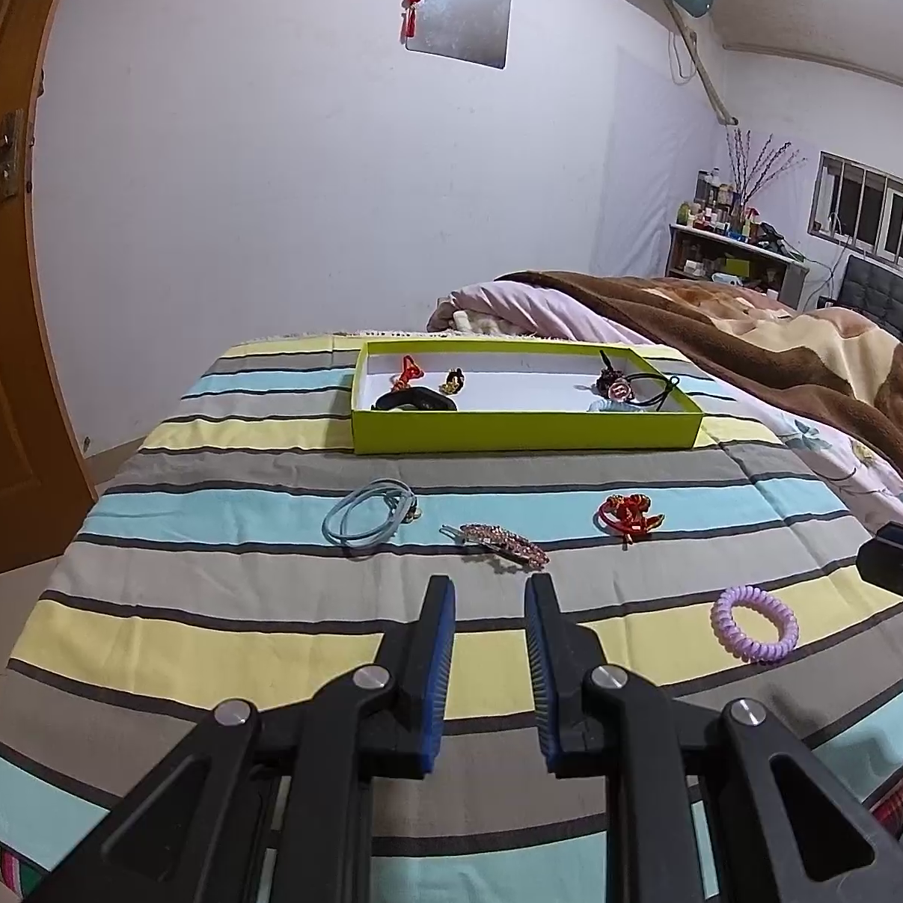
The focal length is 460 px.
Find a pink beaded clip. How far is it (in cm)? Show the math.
Location: (503, 545)
Opposite edges: (450, 524), (549, 560)
Size in the image = sqrt((549 - 450)^2 + (560 - 524)^2) = 105 px
Physical size ≈ 6.1 cm
Depth = focal length * physical size / size in the image = 460 * 6.1 / 105 = 26.7 cm
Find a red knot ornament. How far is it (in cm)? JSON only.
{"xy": [629, 518], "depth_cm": 27.0}
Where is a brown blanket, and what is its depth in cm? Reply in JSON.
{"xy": [831, 375], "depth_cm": 67.7}
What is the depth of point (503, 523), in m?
0.271
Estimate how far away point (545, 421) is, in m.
0.325
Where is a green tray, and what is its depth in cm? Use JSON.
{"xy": [528, 435], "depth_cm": 33.0}
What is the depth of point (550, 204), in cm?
160.0
